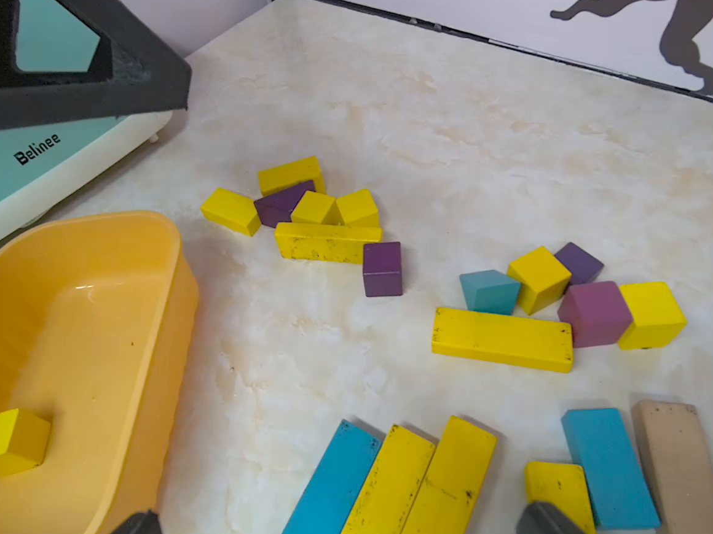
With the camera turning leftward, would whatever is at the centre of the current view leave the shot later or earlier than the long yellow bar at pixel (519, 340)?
later
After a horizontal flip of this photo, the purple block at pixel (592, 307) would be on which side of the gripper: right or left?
left
